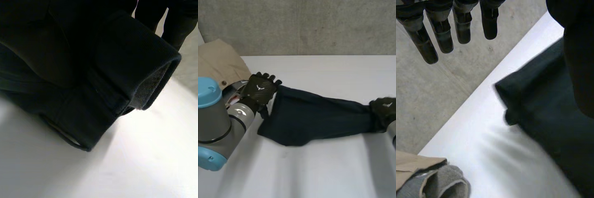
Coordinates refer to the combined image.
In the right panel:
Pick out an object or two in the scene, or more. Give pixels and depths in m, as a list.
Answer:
- grey cloth [441,183]: 0.266 m

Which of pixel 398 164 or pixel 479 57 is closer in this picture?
pixel 398 164

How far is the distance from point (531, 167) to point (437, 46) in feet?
1.82

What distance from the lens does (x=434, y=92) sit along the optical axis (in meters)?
0.62

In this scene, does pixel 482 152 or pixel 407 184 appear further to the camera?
pixel 482 152

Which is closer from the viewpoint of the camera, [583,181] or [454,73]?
[583,181]

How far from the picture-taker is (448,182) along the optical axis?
261 mm

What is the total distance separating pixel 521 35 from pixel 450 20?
34.6 centimetres

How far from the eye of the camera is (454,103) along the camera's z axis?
65.6 centimetres

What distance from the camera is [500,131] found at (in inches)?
12.96

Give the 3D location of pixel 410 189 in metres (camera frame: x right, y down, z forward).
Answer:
(-0.120, 0.129, 0.228)

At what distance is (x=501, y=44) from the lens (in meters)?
0.75

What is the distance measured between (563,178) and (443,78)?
1.816 feet

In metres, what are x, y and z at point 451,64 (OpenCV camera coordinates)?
(-0.171, -0.138, 0.643)

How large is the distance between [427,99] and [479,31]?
1.172 ft

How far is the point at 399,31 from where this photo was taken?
552mm

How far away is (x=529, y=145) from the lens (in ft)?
0.82

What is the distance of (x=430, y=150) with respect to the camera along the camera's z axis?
52.5 cm
